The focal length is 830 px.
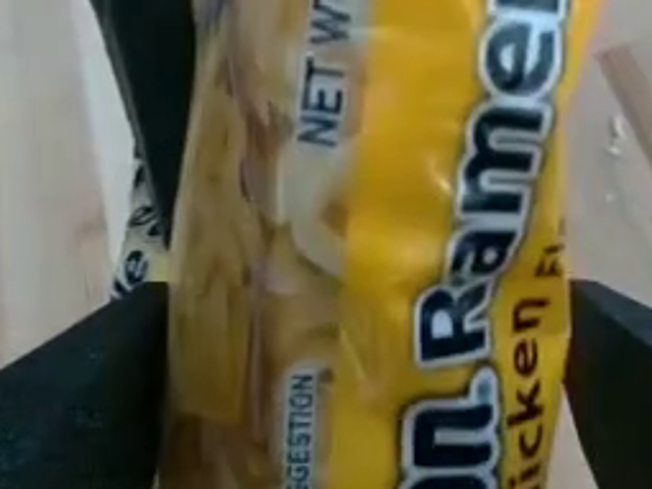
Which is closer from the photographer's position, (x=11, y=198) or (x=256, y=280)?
(x=256, y=280)

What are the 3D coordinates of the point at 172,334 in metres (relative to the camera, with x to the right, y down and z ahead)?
(-0.019, 0.011, 0.101)

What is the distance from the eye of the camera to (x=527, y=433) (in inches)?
3.32

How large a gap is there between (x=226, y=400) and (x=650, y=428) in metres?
0.045

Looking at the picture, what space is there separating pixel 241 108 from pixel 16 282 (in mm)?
234

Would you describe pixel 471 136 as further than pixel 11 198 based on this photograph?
No

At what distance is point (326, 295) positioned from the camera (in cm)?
8.1

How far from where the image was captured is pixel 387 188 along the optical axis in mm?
78

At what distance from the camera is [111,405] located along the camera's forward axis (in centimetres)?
8.1

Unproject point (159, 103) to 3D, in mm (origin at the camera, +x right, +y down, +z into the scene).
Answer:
(-23, -19, 113)

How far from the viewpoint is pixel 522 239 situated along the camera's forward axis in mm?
81

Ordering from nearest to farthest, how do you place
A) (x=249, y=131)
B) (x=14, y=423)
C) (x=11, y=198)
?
1. (x=14, y=423)
2. (x=249, y=131)
3. (x=11, y=198)

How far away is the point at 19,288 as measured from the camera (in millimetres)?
299

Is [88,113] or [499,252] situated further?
[88,113]

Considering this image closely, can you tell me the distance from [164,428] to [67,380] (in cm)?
2.8

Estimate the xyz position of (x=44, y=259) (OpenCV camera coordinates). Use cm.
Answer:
(-10.2, 0.5, 29.9)

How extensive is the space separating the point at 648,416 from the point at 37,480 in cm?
6.0

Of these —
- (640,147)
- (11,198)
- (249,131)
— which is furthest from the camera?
(11,198)

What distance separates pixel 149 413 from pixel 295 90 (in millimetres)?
40

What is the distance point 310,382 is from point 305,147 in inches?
0.91

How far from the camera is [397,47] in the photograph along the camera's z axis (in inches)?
2.98

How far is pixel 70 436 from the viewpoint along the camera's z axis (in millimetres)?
71

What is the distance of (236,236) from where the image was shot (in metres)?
0.091
